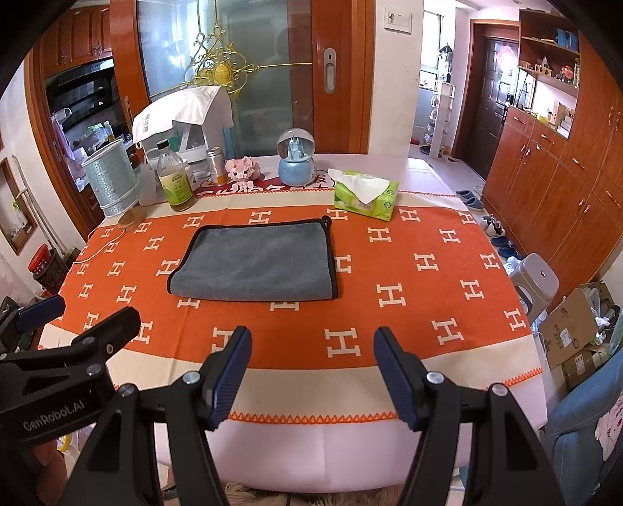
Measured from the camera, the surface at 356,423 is 25 cm away.
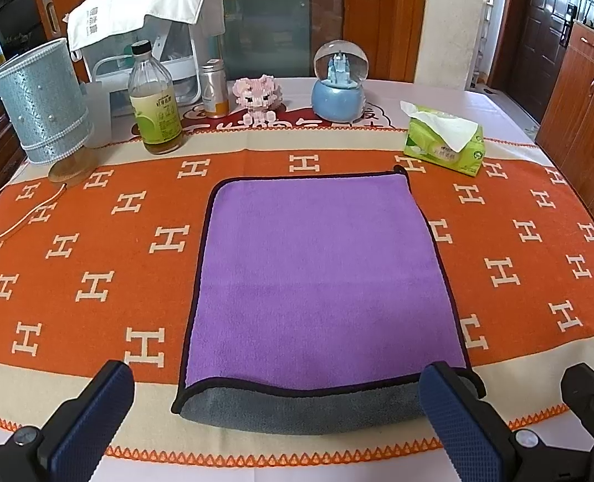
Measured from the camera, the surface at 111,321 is 34 cm away.
